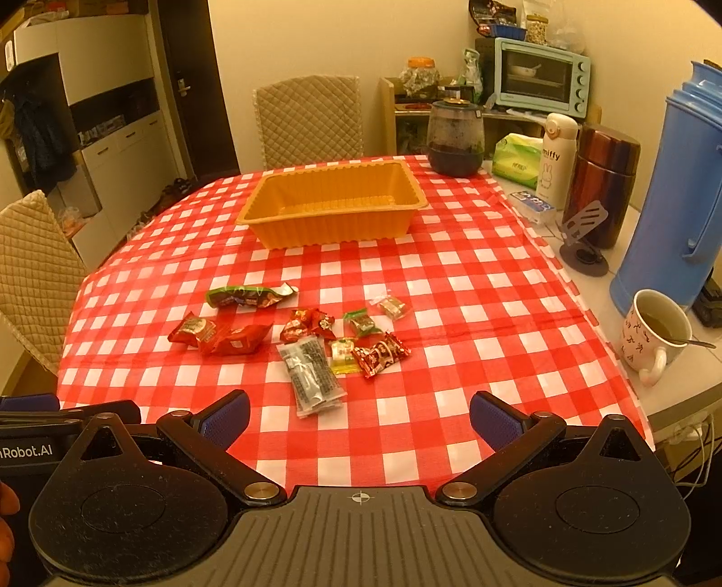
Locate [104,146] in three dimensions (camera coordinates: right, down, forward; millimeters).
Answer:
(-1911, -1233, 1744)

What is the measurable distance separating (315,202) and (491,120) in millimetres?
1151

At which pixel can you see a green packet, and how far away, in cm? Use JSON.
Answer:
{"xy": [248, 296], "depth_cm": 40.0}

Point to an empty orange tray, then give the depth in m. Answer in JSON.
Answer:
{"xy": [289, 230], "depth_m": 0.475}

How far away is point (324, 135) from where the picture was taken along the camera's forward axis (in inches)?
49.16

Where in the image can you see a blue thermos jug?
(677, 203)

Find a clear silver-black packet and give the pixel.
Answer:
(312,377)

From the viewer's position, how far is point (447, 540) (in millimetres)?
44

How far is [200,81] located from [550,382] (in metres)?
3.54

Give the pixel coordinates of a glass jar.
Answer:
[453,135]

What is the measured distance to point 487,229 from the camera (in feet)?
1.66

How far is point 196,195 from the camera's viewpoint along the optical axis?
74.7cm

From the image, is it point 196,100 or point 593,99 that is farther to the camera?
point 196,100

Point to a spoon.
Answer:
(699, 343)

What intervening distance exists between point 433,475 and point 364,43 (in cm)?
160.6

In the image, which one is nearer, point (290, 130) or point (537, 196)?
point (537, 196)

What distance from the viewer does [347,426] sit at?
11.52 inches

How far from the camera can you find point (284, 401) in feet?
1.04

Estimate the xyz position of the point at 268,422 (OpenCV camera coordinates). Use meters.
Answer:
(-0.086, 0.105, 0.299)

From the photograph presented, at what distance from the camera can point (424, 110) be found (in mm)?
1068

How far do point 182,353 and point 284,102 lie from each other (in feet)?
3.90

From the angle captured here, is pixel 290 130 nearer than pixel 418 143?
Yes

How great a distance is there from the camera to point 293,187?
23.84 inches
